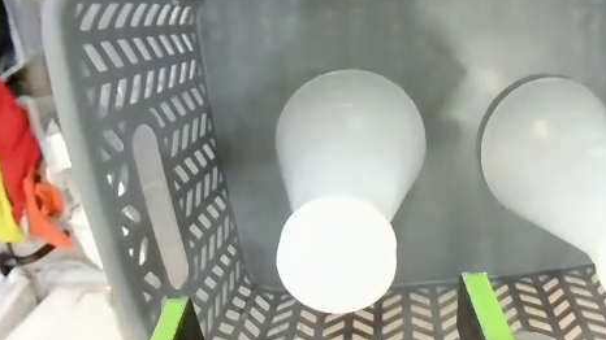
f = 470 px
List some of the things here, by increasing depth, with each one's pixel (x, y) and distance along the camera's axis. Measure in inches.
1. white plastic bottle: [350, 144], 7.5 in
2. orange cloth: [43, 201], 46.6 in

